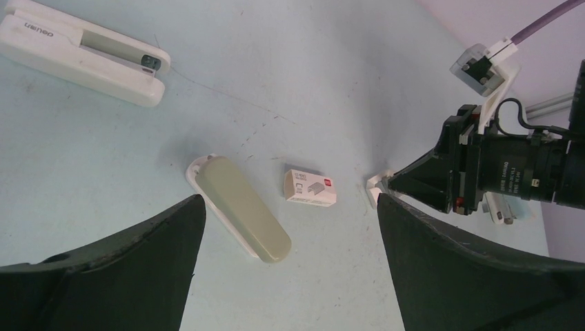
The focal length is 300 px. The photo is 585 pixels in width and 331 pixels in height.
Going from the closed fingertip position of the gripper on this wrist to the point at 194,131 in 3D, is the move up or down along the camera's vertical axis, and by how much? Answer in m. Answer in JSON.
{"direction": "up", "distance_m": 0.050}

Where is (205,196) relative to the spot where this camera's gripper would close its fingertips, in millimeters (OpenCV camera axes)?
(-76, 9, 109)

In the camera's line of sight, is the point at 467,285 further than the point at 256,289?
No

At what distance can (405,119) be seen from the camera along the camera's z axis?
469 mm

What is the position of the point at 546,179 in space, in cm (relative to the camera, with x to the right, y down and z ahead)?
(21.2, 1.1, 24.7)

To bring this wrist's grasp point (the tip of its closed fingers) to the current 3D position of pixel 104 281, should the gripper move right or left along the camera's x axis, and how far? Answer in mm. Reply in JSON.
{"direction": "left", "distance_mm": 44}

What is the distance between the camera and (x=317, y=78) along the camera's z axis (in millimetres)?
379

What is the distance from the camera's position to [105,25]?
25.0 cm

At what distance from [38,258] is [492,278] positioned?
9.84 inches

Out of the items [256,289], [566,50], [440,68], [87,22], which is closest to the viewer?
[87,22]

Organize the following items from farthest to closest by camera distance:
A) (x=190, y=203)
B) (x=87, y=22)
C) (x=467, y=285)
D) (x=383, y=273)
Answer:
1. (x=383, y=273)
2. (x=87, y=22)
3. (x=190, y=203)
4. (x=467, y=285)

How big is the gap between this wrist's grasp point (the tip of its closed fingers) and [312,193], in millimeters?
155

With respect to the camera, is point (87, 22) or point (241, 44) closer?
point (87, 22)

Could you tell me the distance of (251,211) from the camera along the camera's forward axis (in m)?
0.244

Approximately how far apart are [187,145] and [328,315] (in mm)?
221

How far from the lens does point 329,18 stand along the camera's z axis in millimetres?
420

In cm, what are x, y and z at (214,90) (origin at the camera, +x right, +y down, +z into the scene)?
(-7.8, -7.5, 29.3)

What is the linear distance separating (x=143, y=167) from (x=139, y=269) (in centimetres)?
17.5

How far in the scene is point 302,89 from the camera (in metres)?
0.361

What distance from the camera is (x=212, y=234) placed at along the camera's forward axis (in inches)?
10.24

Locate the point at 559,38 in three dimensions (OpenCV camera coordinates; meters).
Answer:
(0.548, -0.264, 0.607)

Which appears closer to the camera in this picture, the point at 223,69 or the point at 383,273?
the point at 223,69

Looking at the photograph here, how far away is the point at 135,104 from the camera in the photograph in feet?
0.797

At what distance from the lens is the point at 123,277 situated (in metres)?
0.078

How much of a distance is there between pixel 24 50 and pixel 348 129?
0.318 metres

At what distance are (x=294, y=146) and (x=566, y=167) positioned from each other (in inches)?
9.49

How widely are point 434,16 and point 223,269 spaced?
638 millimetres
